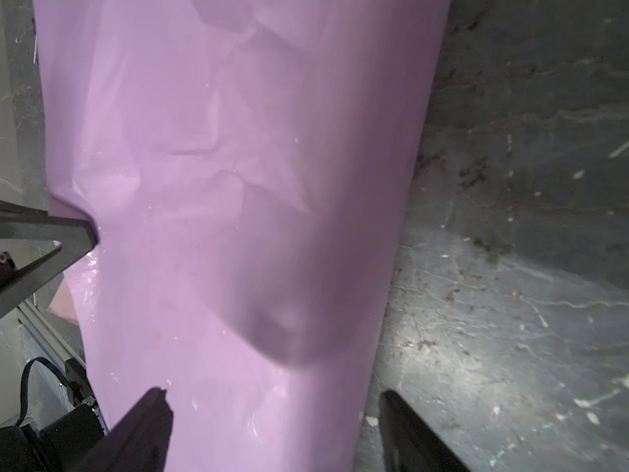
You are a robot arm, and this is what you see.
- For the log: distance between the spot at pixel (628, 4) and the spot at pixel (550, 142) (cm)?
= 4.2
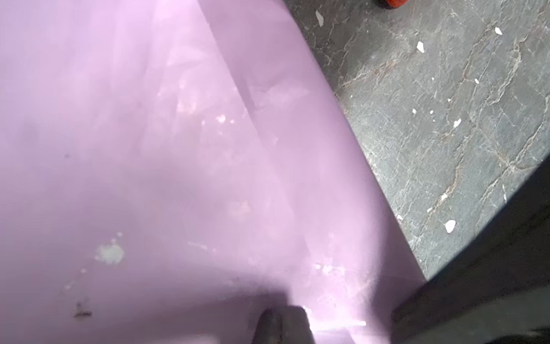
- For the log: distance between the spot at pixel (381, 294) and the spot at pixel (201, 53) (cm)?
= 7.8
